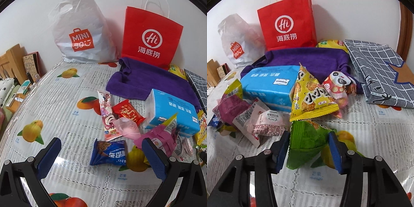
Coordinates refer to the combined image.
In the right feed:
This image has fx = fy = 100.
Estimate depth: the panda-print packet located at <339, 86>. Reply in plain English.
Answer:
From the viewpoint of this photo, the panda-print packet located at <339, 86> is 15cm away.
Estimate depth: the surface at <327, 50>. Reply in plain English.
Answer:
From the viewpoint of this photo, the surface at <327, 50> is 34cm away.
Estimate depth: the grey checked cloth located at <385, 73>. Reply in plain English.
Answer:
From the viewpoint of this photo, the grey checked cloth located at <385, 73> is 22cm away.
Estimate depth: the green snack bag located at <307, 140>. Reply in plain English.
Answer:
From the viewpoint of this photo, the green snack bag located at <307, 140> is 10cm away.
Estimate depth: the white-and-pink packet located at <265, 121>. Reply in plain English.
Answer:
From the viewpoint of this photo, the white-and-pink packet located at <265, 121> is 14cm away.
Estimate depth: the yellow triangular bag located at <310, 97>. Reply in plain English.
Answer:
From the viewpoint of this photo, the yellow triangular bag located at <310, 97> is 14cm away.
